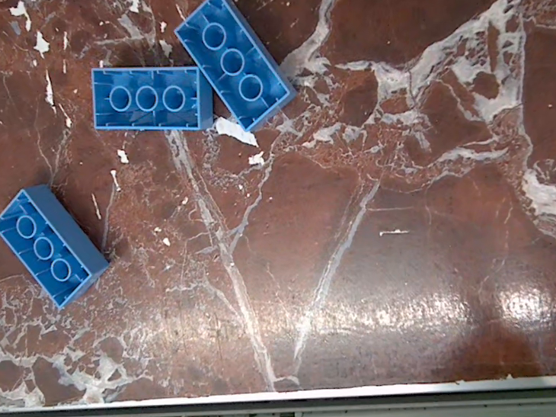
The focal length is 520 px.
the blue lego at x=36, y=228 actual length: 68 millimetres
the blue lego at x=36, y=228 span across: 40 millimetres
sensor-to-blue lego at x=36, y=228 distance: 308 millimetres
